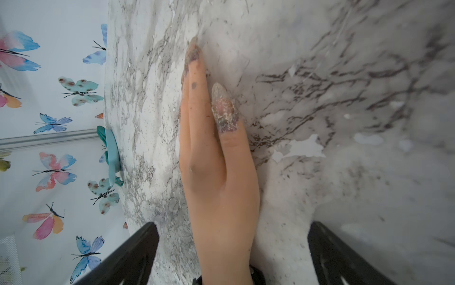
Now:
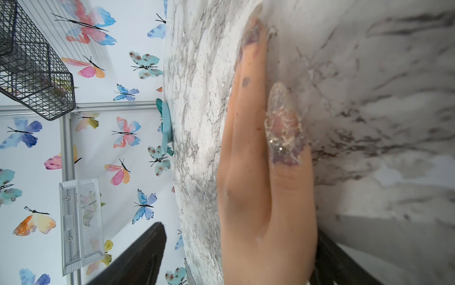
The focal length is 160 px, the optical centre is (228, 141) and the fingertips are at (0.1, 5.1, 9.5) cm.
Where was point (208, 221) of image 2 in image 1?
[172, 241]
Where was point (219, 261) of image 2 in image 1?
[188, 278]
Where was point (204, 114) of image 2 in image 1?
[158, 136]
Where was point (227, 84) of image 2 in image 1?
[178, 108]
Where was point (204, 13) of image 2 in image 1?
[150, 50]
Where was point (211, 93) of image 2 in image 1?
[164, 117]
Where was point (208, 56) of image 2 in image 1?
[157, 86]
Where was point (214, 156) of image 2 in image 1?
[172, 173]
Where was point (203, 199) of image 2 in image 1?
[164, 220]
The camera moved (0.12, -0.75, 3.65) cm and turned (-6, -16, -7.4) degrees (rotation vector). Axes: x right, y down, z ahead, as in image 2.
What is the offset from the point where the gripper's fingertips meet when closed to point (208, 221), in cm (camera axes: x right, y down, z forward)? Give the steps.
Match in image 1: (172, 241)
Lens distortion: small, but non-square pixels can throw off triangulation
Estimated depth ≈ 29.8 cm
Right of the camera ≈ -3.7 cm
Down from the camera ≈ 13.9 cm
Offset = (right, down, depth) − fingertips = (-3.7, 13.9, 29.8) − (0.1, 5.1, 9.5) = (-3.8, 8.8, 20.3) cm
Would the fingertips close on that exact spot? no
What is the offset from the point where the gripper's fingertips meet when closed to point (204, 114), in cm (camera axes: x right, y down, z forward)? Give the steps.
Match in image 1: (158, 136)
Lens distortion: small
Corrected for the turn = (158, 136) rotated by (6, 16, 7.4) degrees = (208, 114)
Shift in x = 208 − 204 = 4 px, too small to triangulate
Estimated depth ≈ 23.7 cm
Right of the camera ≈ -3.5 cm
Down from the camera ≈ -3.7 cm
Offset = (right, down, depth) − fingertips = (-3.5, -3.7, 23.7) − (0.1, 5.1, 9.5) = (-3.6, -8.8, 14.2) cm
Would the fingertips close on that exact spot? no
